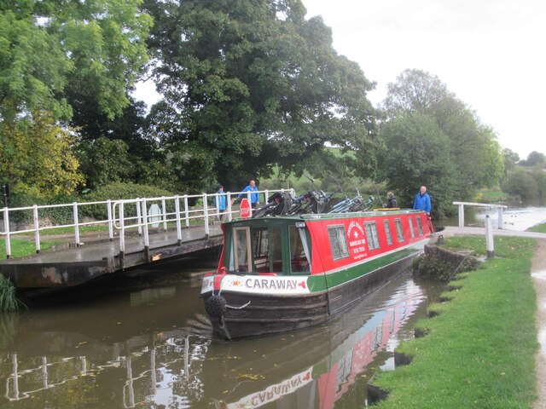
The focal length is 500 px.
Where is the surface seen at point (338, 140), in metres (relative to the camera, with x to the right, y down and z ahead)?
(3.15, -3.11, 24.09)

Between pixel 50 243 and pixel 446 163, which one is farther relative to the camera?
pixel 446 163

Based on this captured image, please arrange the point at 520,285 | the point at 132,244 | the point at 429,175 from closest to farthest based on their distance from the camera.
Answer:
the point at 520,285 → the point at 132,244 → the point at 429,175

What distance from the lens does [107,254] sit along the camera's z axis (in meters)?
10.9

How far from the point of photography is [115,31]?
45.5 feet

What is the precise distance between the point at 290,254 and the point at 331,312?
4.71 ft

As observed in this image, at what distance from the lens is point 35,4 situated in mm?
13078

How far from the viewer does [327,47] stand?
918 inches

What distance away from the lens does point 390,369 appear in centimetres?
652

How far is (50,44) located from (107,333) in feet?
23.8

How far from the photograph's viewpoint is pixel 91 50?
43.1ft

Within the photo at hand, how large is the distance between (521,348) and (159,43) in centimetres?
2159

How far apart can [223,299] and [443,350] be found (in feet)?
12.2

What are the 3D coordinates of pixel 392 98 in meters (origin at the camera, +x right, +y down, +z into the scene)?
(12.86, -11.48, 54.00)

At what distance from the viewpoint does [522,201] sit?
60.6 metres

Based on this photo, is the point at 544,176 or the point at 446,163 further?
the point at 544,176

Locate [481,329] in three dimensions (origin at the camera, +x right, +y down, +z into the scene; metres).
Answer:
(2.60, 1.56, 6.23)

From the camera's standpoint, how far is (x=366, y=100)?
79.8ft

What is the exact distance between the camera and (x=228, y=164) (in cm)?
2267

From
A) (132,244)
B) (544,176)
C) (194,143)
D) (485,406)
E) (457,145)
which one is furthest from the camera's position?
(544,176)

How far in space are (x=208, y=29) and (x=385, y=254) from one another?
13.8 metres

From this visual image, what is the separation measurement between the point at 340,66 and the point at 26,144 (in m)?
14.0
